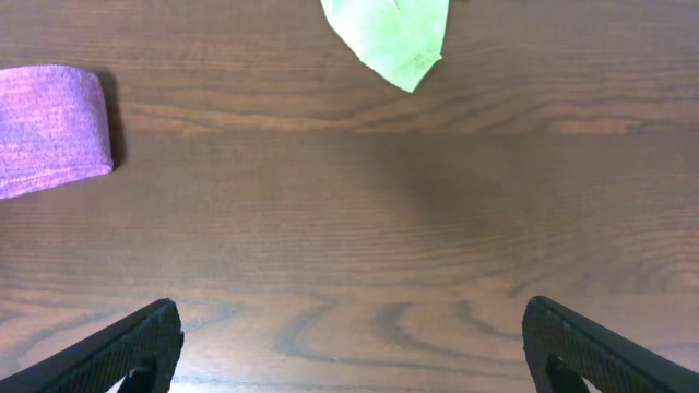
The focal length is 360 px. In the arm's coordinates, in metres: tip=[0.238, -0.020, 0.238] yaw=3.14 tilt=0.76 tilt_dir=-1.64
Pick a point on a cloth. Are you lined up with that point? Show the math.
Cloth: pixel (55, 126)
Spot straight below the gripper: (329, 317)
Gap right in the image: about -0.259 m
Gap up in the image: about 0.166 m
Image right, in the arm's axes = (cos(yaw), sin(yaw)) = (cos(3.14), sin(3.14)) = (-1.000, 0.002)
Image up, in the arm's axes = (-sin(yaw), cos(yaw)) = (-0.002, -1.000)
Move = gap right * image right + gap up * image up = -0.259 * (-1.000, 0.002) + 0.166 * (-0.002, -1.000) = (0.259, -0.167) m
New position = tip + move = (0.238, -0.020) + (0.259, -0.167) = (0.497, -0.187) m
Distance to move = sqrt(0.259^2 + (-0.167)^2) = 0.308 m
Lined up (within 0.02 m)? 0.308 >= 0.02, so no
